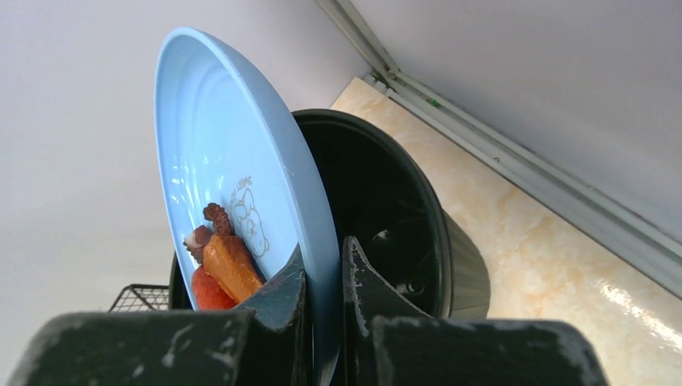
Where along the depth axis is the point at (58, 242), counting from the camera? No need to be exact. 49 centimeters
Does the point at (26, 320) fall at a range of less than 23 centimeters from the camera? no
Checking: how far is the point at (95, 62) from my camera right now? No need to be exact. 39 centimeters
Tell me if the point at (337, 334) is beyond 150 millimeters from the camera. no
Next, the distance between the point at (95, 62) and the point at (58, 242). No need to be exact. 27 centimeters
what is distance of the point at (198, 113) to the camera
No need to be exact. 20 centimeters
